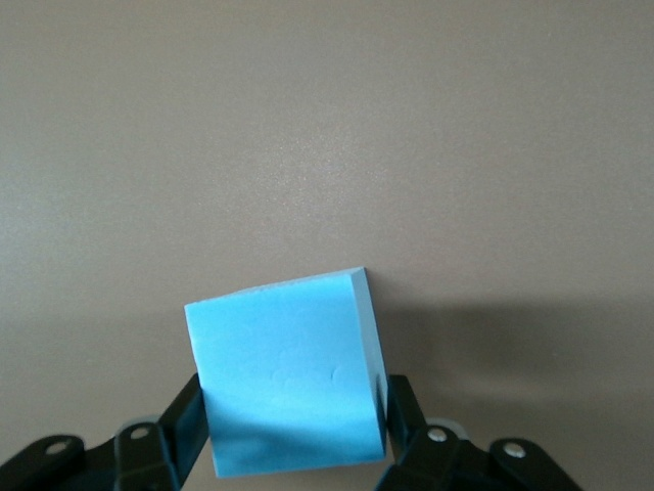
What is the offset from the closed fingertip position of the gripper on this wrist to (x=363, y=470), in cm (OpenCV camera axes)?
(2.6, 4.2, 1.5)

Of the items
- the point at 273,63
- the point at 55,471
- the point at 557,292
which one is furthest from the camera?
the point at 273,63

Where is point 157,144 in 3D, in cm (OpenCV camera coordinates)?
(-8.8, -5.3, 20.2)

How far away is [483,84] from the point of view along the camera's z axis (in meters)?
0.175

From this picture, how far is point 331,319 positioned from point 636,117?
0.155 meters

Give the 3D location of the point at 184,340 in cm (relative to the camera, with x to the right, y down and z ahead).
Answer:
(-7.3, 4.7, 19.8)

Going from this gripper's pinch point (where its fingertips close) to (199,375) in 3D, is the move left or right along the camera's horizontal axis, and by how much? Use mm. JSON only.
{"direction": "left", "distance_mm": 32}

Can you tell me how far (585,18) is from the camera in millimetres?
168

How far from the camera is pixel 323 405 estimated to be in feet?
0.402

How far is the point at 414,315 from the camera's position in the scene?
17.8 centimetres

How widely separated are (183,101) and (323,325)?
144 mm

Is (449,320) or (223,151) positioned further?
(223,151)

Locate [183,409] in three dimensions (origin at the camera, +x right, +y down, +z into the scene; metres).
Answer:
(-0.047, 0.052, 0.127)

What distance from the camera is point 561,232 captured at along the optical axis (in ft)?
0.552

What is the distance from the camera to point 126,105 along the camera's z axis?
20.5 centimetres

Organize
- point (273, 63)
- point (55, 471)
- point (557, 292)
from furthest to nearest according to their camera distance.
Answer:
point (273, 63)
point (557, 292)
point (55, 471)

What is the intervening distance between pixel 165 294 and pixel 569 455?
0.199 meters

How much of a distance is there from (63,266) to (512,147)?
9.12 inches

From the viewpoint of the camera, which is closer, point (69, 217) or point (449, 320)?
point (449, 320)

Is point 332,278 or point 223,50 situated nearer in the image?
point 332,278

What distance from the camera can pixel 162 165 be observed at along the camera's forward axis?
0.660 feet

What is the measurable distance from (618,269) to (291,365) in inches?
5.58

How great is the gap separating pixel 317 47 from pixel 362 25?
23mm

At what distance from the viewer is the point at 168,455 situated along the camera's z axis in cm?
10.9

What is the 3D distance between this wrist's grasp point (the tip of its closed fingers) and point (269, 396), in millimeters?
41

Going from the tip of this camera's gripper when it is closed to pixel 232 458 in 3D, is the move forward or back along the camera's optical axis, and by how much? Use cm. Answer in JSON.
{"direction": "back", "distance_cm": 3.7}

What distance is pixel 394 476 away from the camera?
88 mm
